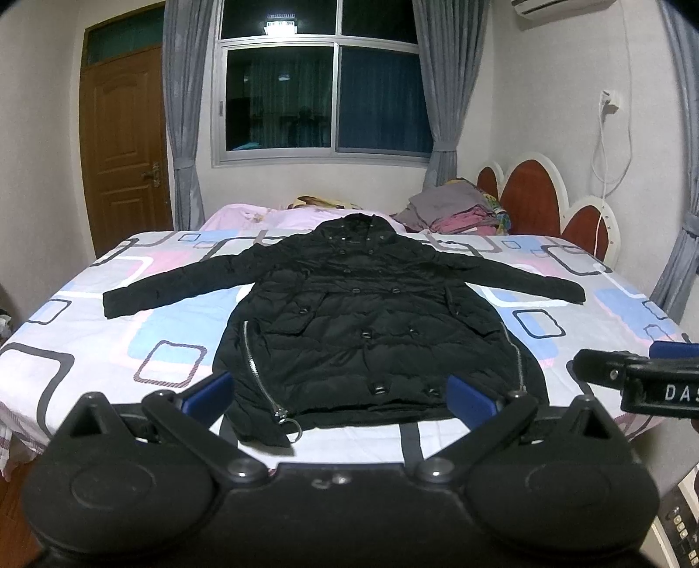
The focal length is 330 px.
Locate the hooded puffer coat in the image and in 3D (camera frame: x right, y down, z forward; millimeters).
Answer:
(367, 323), at (38, 42, 527)

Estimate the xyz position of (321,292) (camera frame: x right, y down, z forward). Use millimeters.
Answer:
(-40, -10, 601)

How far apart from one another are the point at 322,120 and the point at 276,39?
0.728m

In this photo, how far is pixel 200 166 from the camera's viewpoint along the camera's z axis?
6.759 ft

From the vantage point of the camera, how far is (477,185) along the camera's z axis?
2.314 m

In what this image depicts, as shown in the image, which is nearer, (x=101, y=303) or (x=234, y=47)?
(x=101, y=303)

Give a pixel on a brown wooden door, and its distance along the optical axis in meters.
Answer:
(124, 148), 1.813 meters

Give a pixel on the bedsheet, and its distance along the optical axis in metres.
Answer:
(109,331), 0.497 metres

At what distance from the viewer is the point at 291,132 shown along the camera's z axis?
2.100 m

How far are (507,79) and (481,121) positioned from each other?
43.5 centimetres

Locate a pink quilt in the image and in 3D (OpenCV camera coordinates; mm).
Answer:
(271, 216), at (-329, -372, 1435)

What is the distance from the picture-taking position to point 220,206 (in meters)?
2.206

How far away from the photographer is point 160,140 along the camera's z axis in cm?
185.1

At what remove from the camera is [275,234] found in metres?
1.036

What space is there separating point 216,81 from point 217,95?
0.377 ft

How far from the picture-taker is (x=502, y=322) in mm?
580

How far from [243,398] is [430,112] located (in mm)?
2333

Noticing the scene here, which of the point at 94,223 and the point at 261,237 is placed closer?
the point at 261,237

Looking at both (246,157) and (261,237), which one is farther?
(246,157)

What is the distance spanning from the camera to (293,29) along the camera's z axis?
5.621 ft

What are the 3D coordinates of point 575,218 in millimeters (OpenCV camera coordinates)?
(1184, -404, 1331)
